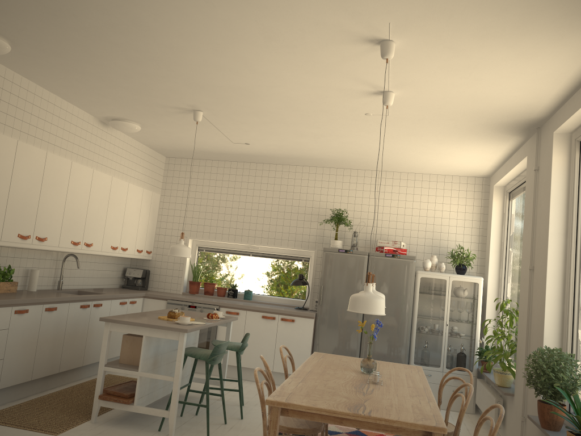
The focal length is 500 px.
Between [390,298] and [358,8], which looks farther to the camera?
[390,298]

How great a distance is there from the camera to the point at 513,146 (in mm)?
5091

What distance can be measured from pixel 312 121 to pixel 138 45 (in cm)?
190

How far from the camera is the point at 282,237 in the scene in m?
7.00

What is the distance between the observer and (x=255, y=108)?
474cm

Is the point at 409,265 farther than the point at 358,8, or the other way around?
the point at 409,265

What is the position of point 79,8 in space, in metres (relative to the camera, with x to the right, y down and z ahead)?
(-1.32, -1.28, 3.14)

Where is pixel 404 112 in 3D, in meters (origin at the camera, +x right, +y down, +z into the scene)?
(1.00, -0.89, 4.41)

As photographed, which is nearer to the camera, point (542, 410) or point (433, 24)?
point (433, 24)

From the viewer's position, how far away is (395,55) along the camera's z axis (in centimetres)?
332

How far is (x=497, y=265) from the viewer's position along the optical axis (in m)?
6.19

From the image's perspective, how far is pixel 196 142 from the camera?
634 centimetres

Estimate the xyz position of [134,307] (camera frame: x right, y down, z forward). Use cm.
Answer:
(-200, 120, 645)

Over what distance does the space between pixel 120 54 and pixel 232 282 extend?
409 cm

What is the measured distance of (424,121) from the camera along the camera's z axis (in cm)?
459

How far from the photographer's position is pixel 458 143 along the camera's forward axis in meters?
5.17

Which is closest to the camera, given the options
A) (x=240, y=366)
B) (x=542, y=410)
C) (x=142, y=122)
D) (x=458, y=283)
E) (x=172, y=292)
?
(x=542, y=410)

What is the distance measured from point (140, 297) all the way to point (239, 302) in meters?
1.30

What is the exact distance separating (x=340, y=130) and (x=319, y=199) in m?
1.91

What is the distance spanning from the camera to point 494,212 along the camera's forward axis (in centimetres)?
628

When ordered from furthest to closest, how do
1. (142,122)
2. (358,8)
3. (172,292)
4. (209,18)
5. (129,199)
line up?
(172,292) > (129,199) > (142,122) > (209,18) > (358,8)

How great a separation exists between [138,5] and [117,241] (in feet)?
12.7

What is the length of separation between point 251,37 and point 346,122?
1.81m
